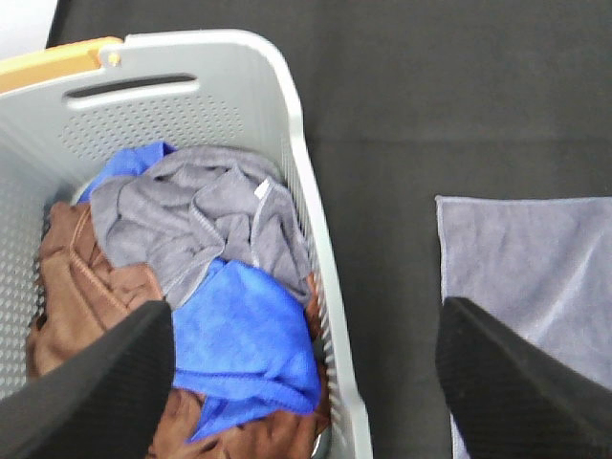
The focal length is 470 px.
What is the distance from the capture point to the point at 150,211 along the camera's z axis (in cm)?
44.3

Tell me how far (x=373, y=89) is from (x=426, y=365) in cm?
31.9

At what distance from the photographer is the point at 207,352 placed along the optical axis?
0.41 meters

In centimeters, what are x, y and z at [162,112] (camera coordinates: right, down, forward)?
(-13.4, -9.1, 44.7)

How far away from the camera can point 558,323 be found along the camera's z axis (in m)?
0.48

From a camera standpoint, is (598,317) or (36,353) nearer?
(36,353)

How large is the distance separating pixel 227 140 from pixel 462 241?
275 millimetres

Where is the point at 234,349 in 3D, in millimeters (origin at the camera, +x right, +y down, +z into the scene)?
(-60, 121, 408)

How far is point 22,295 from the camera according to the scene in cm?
41.0

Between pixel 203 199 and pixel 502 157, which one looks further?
pixel 502 157

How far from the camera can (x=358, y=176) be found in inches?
21.02

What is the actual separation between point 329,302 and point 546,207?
319mm

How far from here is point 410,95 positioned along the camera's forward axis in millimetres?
569

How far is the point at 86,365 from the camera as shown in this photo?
3.27 inches

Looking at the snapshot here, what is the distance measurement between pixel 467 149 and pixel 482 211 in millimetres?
76

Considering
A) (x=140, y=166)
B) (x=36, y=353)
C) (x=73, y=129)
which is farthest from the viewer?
(x=140, y=166)

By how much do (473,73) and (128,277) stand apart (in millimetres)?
457

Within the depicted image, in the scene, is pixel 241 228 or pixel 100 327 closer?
pixel 100 327

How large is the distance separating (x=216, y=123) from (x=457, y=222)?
0.911 ft

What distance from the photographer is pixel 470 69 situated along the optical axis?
1.908 feet

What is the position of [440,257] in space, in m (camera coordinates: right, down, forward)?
(0.145, 0.052, 0.504)

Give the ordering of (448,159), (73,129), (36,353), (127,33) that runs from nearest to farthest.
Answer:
(36,353) < (73,129) < (448,159) < (127,33)

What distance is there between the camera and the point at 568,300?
0.49 meters
